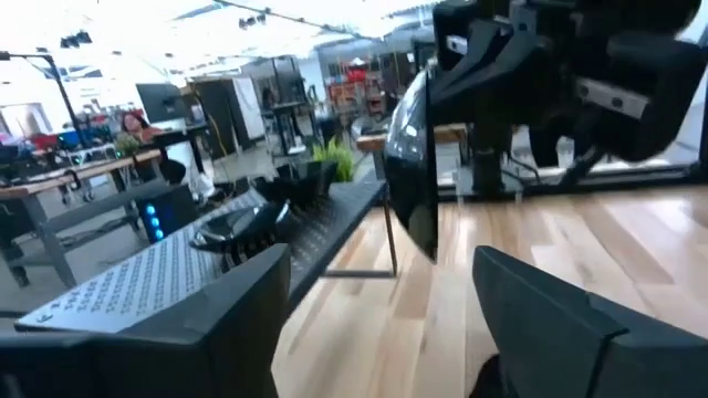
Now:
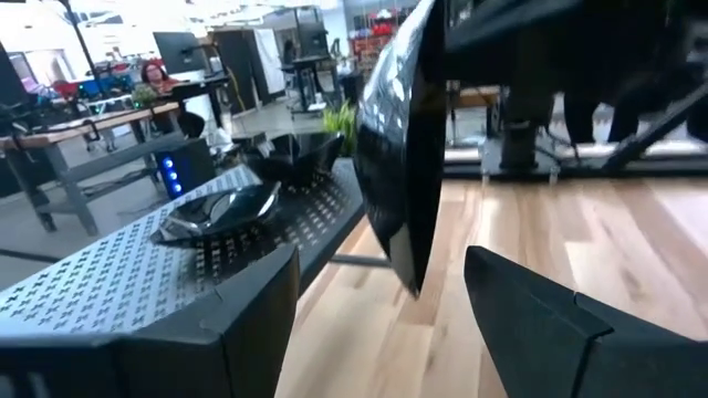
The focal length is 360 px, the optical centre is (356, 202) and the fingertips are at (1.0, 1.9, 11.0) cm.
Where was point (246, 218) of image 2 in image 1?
[267, 224]
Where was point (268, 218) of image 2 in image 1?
[277, 233]
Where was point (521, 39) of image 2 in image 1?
[479, 93]
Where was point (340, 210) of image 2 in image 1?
[335, 226]
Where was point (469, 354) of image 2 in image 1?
[455, 336]
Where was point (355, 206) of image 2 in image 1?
[350, 219]
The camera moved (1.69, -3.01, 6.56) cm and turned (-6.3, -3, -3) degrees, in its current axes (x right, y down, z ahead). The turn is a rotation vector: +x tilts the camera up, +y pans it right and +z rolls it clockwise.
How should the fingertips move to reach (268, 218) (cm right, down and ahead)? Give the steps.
Same point in image 1: (277, 233)
Lens distortion: small
Without the rotation = (277, 233) rotated by (6.3, 3, 3) degrees = (296, 190)
Parallax in x = 296 - 268 = 28 px
Pixels from centre = 296 - 356 = -60 px
Depth = (focal length · move right - pixels from centre · move ahead) / parallax = (360 · 1.69 - (-60) · 6.56) / 28 = (608.4 - (-393.6)) / 28 = 1002 / 28 = 35.8 cm
Right of the camera = (x - centre x) · depth / focal length = (268 - 356) · 35.8 / 360 = -8.8 cm
Down from the camera = (y - centre y) · depth / focal length = (218 - 202) · 35.8 / 360 = 1.6 cm
Offset = (right, down, depth) - fingertips = (-8.8, 1.6, 35.8) - (1.0, 1.9, 11.0) = (-9.8, -0.3, 24.8) cm
Would the fingertips close on that exact spot? no
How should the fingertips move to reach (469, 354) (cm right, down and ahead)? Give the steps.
Same point in image 1: (455, 336)
Lens distortion: small
Without the rotation = (455, 336) rotated by (6.3, 3, 3) degrees = (466, 300)
Parallax in y = 300 - 354 = -54 px
Pixels from centre = 300 - 202 = 98 px
Depth = (focal length · move down - pixels from centre · move ahead) / parallax = (360 · (-3.01) - 98 · 6.56) / (-54) = (-1083.6 - 642.88) / (-54) = -1726.48 / (-54) = 32.0 cm
Right of the camera ≈ 10.1 cm
Down from the camera ≈ 13.6 cm
Offset = (right, down, depth) - fingertips = (10.1, 13.6, 32.0) - (1.0, 1.9, 11.0) = (9.1, 11.7, 21.0) cm
Would the fingertips close on that exact spot? no
